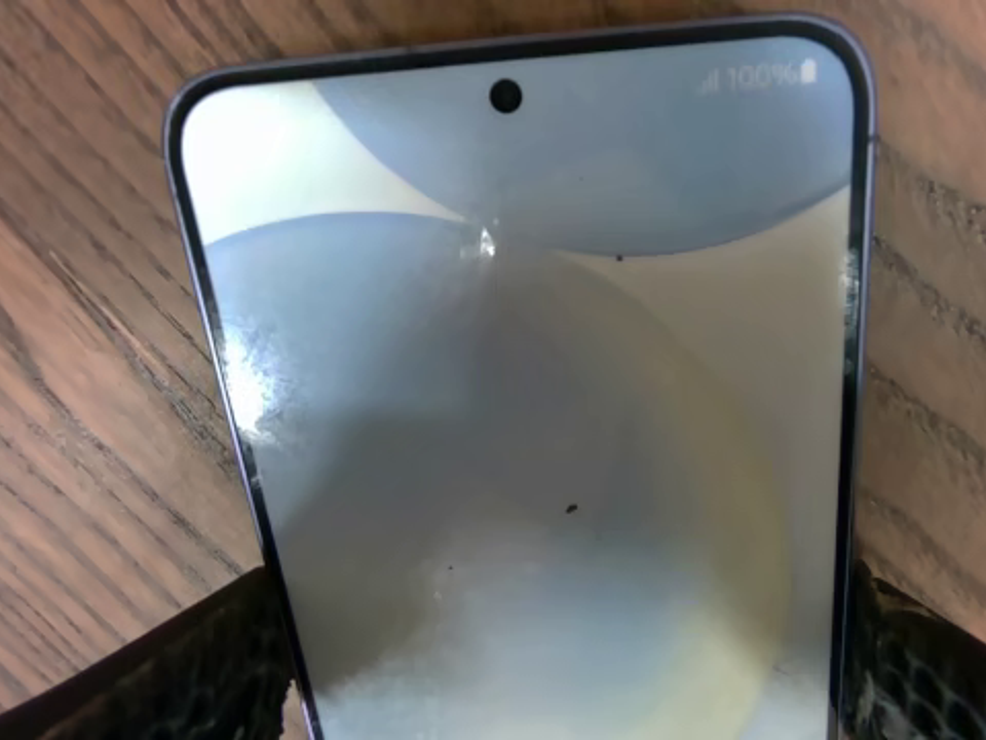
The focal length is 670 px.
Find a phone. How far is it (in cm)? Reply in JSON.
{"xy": [526, 229], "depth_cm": 7.1}
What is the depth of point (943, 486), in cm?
9.3
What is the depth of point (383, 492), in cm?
8.0
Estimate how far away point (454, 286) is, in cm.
7.3
